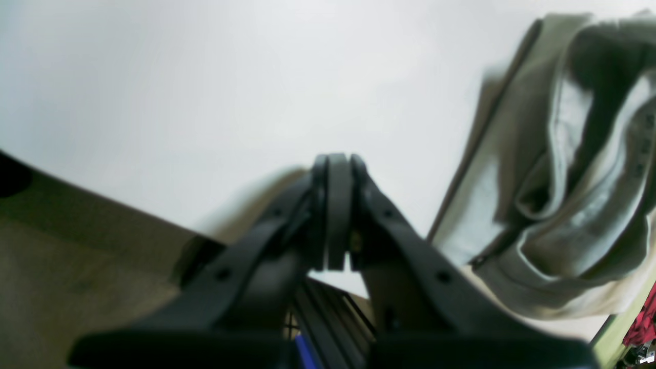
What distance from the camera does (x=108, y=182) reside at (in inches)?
3.77

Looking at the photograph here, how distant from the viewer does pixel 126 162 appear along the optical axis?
9.6cm

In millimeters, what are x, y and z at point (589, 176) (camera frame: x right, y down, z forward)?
(165, -7, 178)

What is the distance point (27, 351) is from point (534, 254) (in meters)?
1.166

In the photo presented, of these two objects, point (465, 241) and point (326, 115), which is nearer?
point (326, 115)

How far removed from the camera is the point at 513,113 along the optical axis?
16.9 centimetres

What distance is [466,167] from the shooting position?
17.5 centimetres

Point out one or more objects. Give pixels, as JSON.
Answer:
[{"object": "crumpled shirt", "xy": [564, 180]}]

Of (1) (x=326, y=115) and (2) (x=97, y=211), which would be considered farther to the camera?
(2) (x=97, y=211)

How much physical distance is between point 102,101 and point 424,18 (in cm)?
13.2

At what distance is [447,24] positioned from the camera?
0.133 meters

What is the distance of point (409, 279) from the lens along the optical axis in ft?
0.219

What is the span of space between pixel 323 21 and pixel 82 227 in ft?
2.847

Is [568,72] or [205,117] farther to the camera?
[568,72]

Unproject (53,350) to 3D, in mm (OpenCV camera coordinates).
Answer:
(-773, 450, 748)

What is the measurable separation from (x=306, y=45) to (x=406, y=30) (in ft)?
0.160

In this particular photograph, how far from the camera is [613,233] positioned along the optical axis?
175 mm

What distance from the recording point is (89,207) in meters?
0.681
